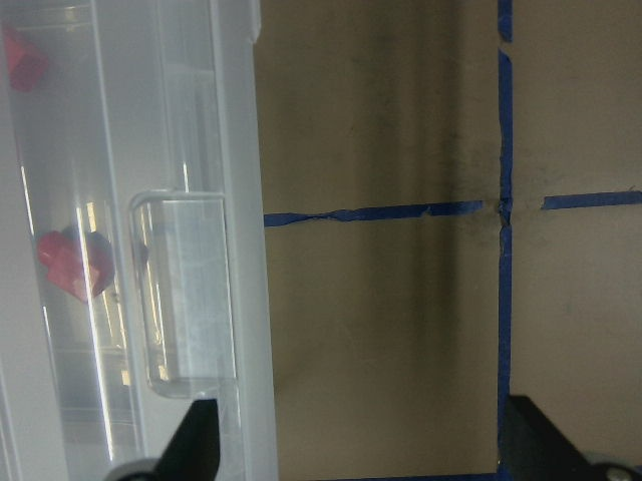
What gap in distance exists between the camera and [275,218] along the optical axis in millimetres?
367

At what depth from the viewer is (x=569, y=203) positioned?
0.357 meters

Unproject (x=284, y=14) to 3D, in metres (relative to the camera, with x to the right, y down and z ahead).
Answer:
(-0.031, -0.163, 0.338)

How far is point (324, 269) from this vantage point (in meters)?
0.373

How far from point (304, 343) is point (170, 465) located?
0.279 metres

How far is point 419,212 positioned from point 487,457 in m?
0.224

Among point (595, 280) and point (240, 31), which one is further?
point (595, 280)

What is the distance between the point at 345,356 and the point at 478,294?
0.395 ft

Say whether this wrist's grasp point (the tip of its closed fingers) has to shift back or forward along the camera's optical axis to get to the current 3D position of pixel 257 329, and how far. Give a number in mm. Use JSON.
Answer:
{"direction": "forward", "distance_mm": 53}

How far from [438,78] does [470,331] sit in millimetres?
201

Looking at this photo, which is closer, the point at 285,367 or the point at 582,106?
the point at 582,106

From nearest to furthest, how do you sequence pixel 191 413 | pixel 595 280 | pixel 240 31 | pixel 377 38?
pixel 191 413 → pixel 240 31 → pixel 377 38 → pixel 595 280

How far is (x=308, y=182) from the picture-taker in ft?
1.182

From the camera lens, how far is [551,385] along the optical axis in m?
0.387

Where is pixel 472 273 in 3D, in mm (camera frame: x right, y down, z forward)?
(116, 29, 370)

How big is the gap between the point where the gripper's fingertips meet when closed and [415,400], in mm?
255

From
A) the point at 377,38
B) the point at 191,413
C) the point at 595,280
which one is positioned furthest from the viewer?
the point at 595,280

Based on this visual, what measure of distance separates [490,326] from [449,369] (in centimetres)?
4.9

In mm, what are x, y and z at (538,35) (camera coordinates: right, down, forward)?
(153, -146, 335)

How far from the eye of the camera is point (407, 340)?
383mm

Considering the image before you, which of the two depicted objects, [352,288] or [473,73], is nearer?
[473,73]

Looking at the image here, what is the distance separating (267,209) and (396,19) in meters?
0.170

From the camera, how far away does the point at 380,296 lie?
0.376 m

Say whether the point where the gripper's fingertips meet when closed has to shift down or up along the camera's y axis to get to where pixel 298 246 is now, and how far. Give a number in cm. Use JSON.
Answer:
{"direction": "up", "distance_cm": 5.3}

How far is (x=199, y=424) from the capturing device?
0.127 metres

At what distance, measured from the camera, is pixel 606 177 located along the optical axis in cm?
35.3

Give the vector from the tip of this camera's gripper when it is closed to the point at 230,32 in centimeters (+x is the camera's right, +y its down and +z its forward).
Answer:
(-5.1, -14.6, 3.4)
